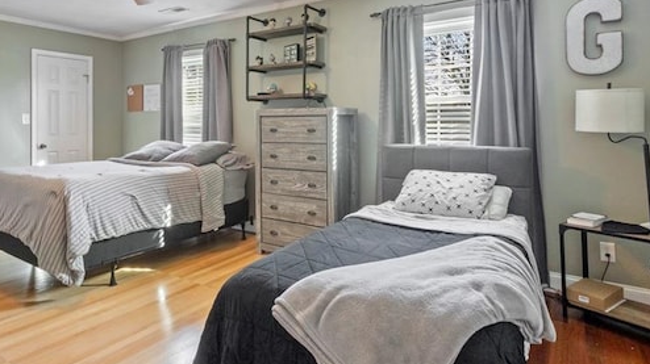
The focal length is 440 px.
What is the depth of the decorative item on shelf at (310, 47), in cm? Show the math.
Opposite edges: (311, 33), (311, 61)
True size: about 27.1 cm
Size in pixels = 61 - 33 = 28 px
Depth = focal length * true size / size in pixels = 440 * 27.1 / 28 = 425.9 cm
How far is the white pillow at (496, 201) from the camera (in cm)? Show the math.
Opposite edges: (506, 186), (492, 220)
True size: about 23.6 cm
Size in pixels = sqrt((506 - 492)^2 + (220 - 186)^2) = 37 px
Depth = focal length * true size / size in pixels = 440 * 23.6 / 37 = 280.6 cm
